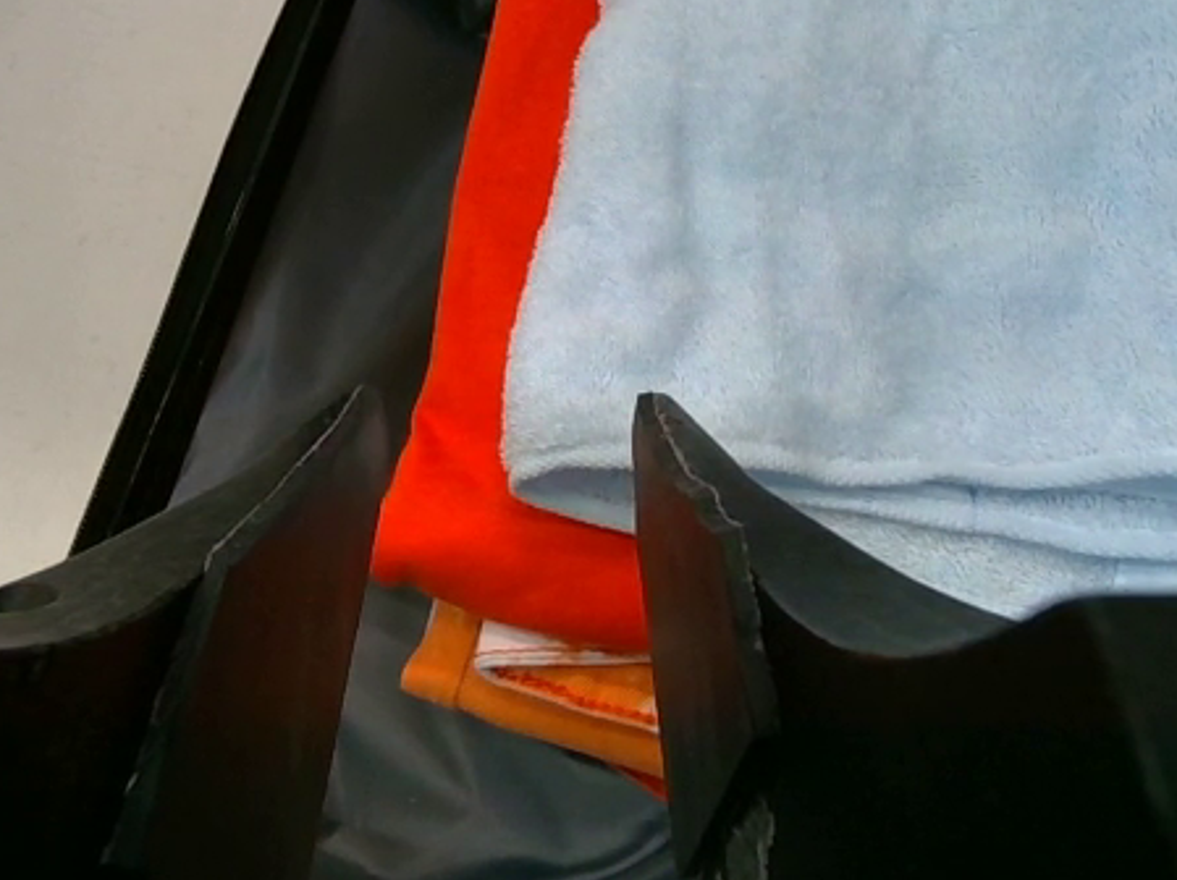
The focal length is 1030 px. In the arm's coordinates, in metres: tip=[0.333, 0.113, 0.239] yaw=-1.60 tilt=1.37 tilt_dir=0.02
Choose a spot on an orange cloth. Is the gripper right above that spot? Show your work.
Orange cloth: pixel (596, 713)
Where the gripper would land: (626, 578)
Gap right in the image ≈ -0.013 m
Gap up in the image ≈ -0.027 m
Image right, in the arm's axes = (cos(yaw), sin(yaw)) = (cos(-1.60), sin(-1.60)) = (-0.029, -1.000)
Image up, in the arm's axes = (-sin(yaw), cos(yaw)) = (1.000, -0.029)
Move = gap right × image right + gap up × image up = -0.013 × (-0.029, -1.000) + (-0.027) × (1.000, -0.029) = (-0.027, 0.014) m
New position = tip + move = (0.333, 0.113) + (-0.027, 0.014) = (0.306, 0.127) m
Length of the move = √((-0.027)² + 0.014²) = 0.030 m
Lined up (within 0.02 m)? 0.030 ≥ 0.02, so no
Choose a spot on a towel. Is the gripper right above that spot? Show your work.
Towel: pixel (924, 289)
Where the gripper would land: (626, 578)
Gap right in the image ≈ 0.075 m
Gap up in the image ≈ 0.060 m
Image right, in the arm's axes = (cos(yaw), sin(yaw)) = (cos(-1.60), sin(-1.60)) = (-0.029, -1.000)
Image up, in the arm's axes = (-sin(yaw), cos(yaw)) = (1.000, -0.029)
Move = gap right × image right + gap up × image up = 0.075 × (-0.029, -1.000) + 0.060 × (1.000, -0.029) = (0.058, -0.077) m
New position = tip + move = (0.333, 0.113) + (0.058, -0.077) = (0.391, 0.036) m
Length of the move = √(0.058² + (-0.077)²) = 0.096 m
Lined up (within 0.02 m)? 0.096 ≥ 0.02, so no
